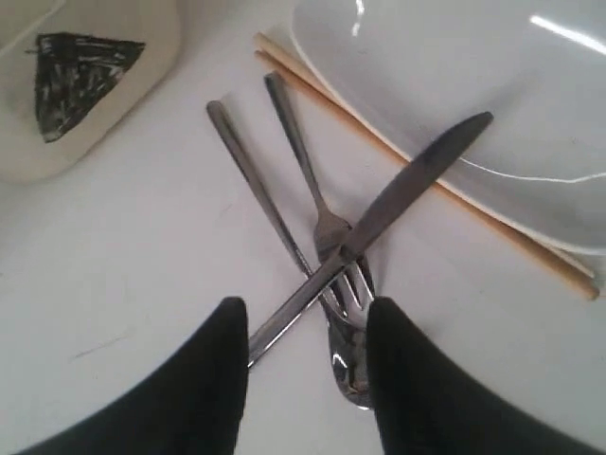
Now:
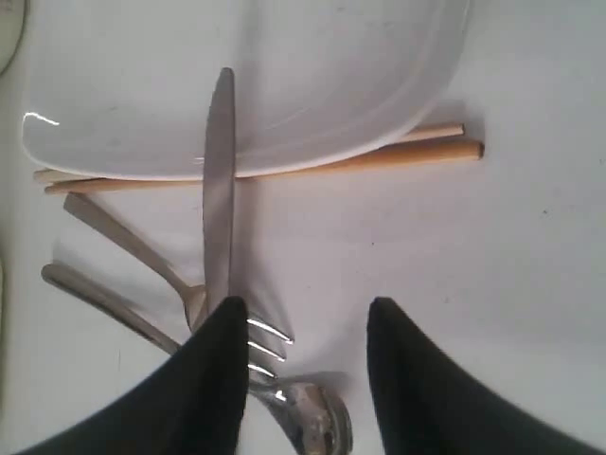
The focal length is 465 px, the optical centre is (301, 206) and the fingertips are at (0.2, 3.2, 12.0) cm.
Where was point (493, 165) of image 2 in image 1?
[593, 311]
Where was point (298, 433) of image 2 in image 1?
[352, 365]
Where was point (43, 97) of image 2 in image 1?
out of view
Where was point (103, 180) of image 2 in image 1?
[311, 89]
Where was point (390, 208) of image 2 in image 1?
[506, 281]
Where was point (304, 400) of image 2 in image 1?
[362, 346]
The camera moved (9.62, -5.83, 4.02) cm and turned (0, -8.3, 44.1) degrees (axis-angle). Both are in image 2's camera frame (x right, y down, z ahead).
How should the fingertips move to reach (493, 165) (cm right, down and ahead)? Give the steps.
Match in image 1: (593, 311)
Lens distortion: small
Without the rotation = (593, 311) rotated by (0, 8.3, -44.1) degrees = (681, 37)
Shift in x = 681 − 493 = 188 px
Pixels from centre = 681 − 301 = 380 px
Depth = (focal length × move right − pixels from centre × move ahead) ÷ shift = (465 × 9.62 − 380 × 4.02) ÷ 188 = (4473.3 − 1527.6) ÷ 188 = 2945.7 ÷ 188 = 15.7 cm
Right of the camera = (x − centre x) × depth ÷ focal length = (493 − 301) × 15.7 ÷ 465 = 6.5 cm
Down from the camera = (y − centre y) × depth ÷ focal length = (165 − 206) × 15.7 ÷ 465 = -1.4 cm
Offset = (right, down, depth) − fingertips = (6.5, -1.4, 15.7) − (0.2, 3.2, 12.0) = (6.3, -4.6, 3.7) cm
Is that point where the fingertips would close? no
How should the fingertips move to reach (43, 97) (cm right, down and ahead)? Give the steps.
Match in image 1: out of view, so can't triangulate
Depth ≈ 28.2 cm
Right of the camera ≈ -15.5 cm
Down from the camera ≈ -6.5 cm
Offset = (right, down, depth) − fingertips = (-15.5, -6.5, 28.2) − (0.2, 3.2, 12.0) = (-15.7, -9.7, 16.2) cm
Is that point where the fingertips would close? no
